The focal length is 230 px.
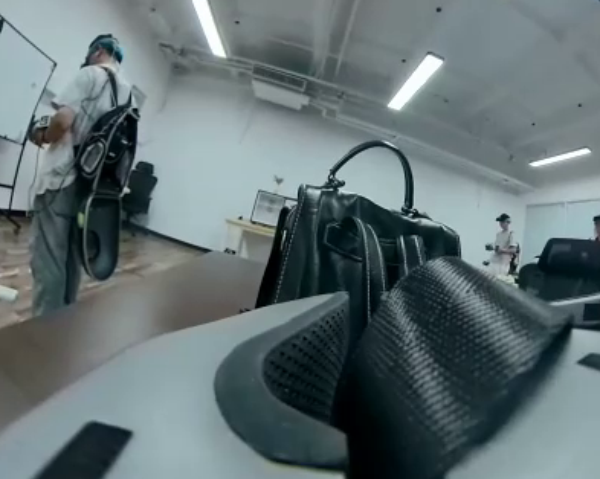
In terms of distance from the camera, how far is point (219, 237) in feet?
13.344

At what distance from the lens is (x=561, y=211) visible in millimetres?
2886

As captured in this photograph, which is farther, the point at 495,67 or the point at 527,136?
the point at 527,136

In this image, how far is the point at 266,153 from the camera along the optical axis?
3923 millimetres

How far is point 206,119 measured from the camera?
3797 mm

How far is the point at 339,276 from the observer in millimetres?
237

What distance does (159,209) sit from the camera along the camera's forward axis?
396.3 centimetres

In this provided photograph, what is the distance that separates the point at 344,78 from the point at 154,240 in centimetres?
425.1

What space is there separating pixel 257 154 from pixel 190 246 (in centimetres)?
195.0

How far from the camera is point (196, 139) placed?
383.5cm

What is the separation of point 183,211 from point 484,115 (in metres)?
5.688

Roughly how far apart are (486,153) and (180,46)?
623.7 centimetres

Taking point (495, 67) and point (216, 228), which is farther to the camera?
point (216, 228)

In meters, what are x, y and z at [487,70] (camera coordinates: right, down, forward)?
(2.546, -2.284, 1.929)

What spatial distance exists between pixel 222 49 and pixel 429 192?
422.1 centimetres

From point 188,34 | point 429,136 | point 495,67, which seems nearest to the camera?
point 495,67

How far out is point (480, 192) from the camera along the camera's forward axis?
12.842 ft

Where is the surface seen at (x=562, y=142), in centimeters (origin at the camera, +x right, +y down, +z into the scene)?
(521.9, -166.1, 245.4)

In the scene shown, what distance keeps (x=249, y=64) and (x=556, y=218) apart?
6739 mm

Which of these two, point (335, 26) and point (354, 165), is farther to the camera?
point (354, 165)

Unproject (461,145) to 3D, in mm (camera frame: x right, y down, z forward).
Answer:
(3260, -1821, 3648)

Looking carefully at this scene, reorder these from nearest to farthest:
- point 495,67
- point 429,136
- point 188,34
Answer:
point 495,67
point 188,34
point 429,136

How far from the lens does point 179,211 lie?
397.7cm
